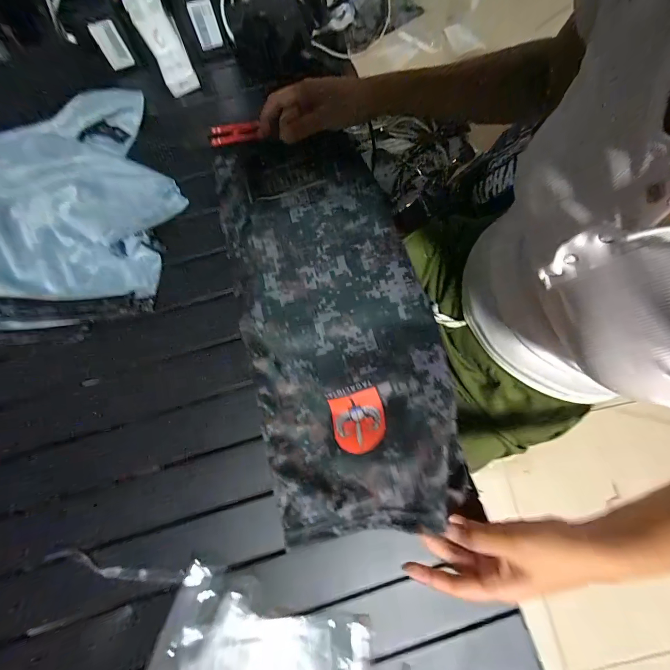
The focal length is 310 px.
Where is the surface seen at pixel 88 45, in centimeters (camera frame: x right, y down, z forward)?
(-33.8, -39.6, 42.3)

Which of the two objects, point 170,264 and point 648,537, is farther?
point 170,264

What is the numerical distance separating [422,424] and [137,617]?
1.111 ft

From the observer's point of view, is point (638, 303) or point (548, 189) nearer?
point (638, 303)

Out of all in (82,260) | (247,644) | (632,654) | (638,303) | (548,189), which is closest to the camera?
(638,303)

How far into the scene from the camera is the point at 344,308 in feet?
1.176

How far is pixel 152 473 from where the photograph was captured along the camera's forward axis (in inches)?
13.21

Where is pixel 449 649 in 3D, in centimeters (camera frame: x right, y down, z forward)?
(11.1, 30.6, 30.1)

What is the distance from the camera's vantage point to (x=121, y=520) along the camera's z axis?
32.4cm

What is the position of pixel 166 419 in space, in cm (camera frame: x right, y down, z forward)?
(-19.2, 9.6, 35.2)

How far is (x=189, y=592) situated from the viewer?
30.7cm

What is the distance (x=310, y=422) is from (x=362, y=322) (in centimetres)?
12.8

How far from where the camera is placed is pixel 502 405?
0.412 meters

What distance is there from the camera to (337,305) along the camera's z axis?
359mm

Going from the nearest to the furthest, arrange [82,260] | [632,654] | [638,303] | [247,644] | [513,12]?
[638,303], [247,644], [82,260], [632,654], [513,12]

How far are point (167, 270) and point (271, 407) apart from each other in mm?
215

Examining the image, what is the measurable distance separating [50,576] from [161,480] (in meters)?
0.141

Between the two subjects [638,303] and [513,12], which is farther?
[513,12]

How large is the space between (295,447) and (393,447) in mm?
107

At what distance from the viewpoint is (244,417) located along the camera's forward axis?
1.145ft

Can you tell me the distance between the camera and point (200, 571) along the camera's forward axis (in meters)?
0.312

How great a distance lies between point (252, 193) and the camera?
39.8 centimetres

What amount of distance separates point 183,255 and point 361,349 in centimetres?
25.3
